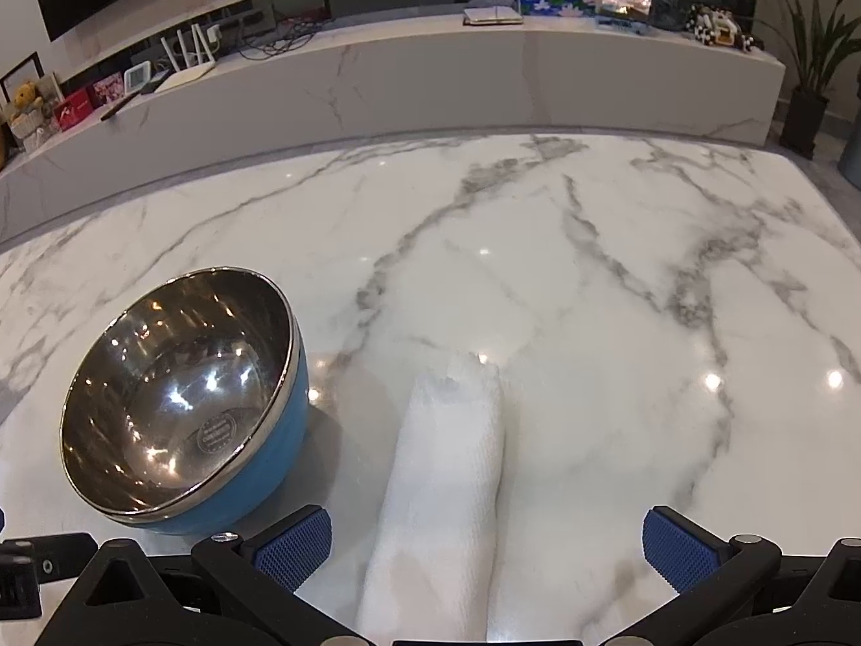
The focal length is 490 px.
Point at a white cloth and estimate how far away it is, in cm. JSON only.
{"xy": [427, 578], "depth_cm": 17.7}
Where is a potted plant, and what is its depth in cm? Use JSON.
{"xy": [820, 46], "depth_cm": 90.5}
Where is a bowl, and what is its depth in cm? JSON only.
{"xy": [186, 405], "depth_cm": 21.1}
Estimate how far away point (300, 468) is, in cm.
22.4
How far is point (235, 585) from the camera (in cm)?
6.8
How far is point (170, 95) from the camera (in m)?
1.004
